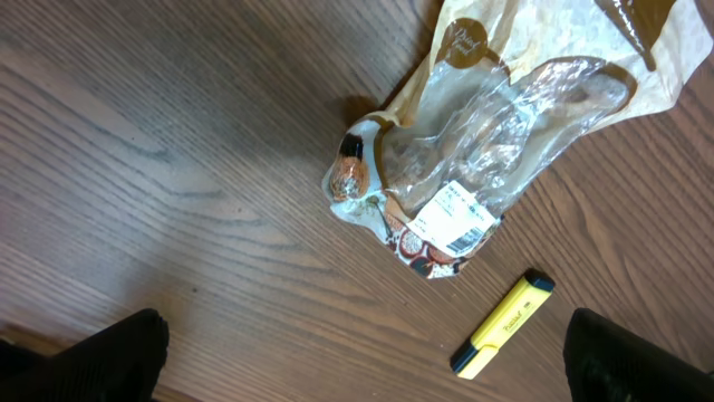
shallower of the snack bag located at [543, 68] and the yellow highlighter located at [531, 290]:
The snack bag.
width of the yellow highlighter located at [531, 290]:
0.025m.
